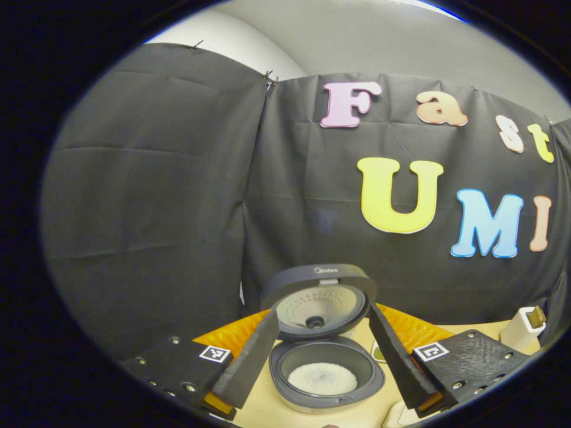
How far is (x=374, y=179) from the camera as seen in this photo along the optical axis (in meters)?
0.714

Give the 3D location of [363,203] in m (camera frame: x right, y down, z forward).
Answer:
(0.318, -0.051, 0.736)

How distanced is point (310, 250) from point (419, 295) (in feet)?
1.783

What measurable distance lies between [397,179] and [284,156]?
534mm

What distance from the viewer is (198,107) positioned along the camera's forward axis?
2.255 ft

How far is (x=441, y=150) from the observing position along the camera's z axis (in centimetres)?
55.5

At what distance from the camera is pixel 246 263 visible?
0.956 meters

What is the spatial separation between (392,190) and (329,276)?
1.907ft

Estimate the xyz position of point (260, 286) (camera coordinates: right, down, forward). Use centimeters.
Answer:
(-14.4, 42.8, 93.0)

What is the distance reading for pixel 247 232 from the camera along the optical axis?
0.940m

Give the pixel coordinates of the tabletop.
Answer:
(480, 328)

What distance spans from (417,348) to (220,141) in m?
0.970

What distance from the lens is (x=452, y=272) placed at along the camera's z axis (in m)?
0.513

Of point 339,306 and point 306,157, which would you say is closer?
point 339,306

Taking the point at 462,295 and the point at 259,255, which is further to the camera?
the point at 259,255

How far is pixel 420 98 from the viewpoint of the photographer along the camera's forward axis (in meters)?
0.584

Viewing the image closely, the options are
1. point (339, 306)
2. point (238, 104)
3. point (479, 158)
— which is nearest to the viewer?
point (339, 306)

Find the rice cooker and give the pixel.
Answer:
(325, 374)

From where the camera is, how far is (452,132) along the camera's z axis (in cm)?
51.7
